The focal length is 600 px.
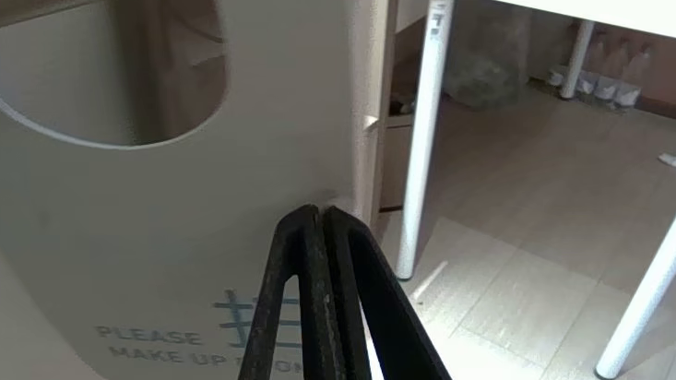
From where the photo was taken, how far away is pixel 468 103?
1994mm

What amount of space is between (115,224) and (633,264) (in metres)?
1.510

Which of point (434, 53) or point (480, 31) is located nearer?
point (434, 53)

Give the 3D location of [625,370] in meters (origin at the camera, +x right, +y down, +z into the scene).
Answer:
(0.567, 0.361, 1.225)

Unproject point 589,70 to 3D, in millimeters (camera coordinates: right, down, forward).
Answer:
(782, -367, 2030)

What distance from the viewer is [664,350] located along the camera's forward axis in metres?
1.273

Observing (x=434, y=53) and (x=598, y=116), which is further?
(x=598, y=116)

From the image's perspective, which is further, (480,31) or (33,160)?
(480,31)

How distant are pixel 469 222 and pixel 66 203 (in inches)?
57.94

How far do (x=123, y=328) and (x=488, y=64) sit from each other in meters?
1.875

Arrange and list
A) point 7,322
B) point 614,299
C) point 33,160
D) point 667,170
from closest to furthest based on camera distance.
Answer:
point 33,160 → point 7,322 → point 614,299 → point 667,170

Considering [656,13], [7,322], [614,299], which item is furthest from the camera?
[614,299]

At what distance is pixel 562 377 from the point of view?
1.204 meters

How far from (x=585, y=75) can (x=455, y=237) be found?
86.3 cm

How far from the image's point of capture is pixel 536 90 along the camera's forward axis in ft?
6.766

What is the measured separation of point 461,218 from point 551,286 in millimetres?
285

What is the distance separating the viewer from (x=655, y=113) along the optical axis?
6.519 ft

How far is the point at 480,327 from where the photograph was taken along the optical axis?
1294 millimetres

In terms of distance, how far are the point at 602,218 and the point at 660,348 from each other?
403 mm

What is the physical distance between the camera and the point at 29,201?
15.0 centimetres

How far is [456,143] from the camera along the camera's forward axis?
1.833 metres

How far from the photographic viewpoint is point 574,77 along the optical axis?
2.038m

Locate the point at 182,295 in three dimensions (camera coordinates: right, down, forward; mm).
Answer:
(-45, 31, 168)
